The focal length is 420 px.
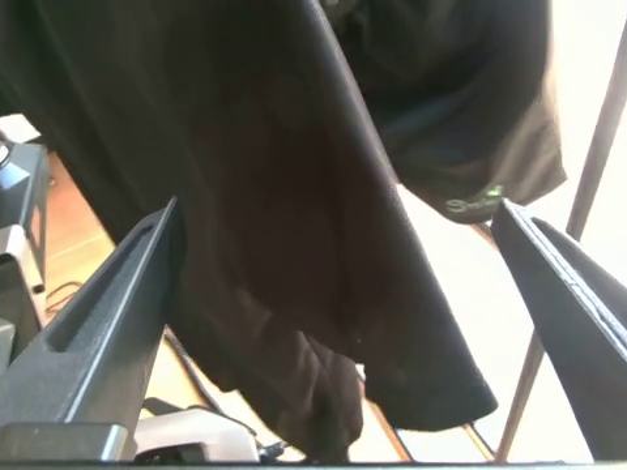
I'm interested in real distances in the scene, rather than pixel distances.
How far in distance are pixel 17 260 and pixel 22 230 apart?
0.159ft

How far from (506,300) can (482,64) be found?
908 millimetres

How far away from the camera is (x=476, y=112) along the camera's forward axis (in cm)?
49.7

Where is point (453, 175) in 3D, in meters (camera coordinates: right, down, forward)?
(0.185, -0.079, 0.564)

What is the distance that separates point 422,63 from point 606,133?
262mm

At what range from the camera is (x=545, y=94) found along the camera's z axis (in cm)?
46.5

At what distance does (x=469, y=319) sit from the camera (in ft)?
3.915

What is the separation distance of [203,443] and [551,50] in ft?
2.857

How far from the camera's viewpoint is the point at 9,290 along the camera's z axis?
17.00 inches

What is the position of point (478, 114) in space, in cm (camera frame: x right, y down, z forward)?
(19.3, -14.1, 49.7)

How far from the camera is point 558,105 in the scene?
48.9 centimetres

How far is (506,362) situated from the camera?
108.8 cm

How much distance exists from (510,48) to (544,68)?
1.64 inches

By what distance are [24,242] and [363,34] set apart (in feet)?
1.484

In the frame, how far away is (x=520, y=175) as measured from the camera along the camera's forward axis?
0.552 metres

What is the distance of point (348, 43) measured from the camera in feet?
1.589

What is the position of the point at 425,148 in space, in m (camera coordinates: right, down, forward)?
(0.145, -0.113, 0.553)

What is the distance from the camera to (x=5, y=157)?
558 mm
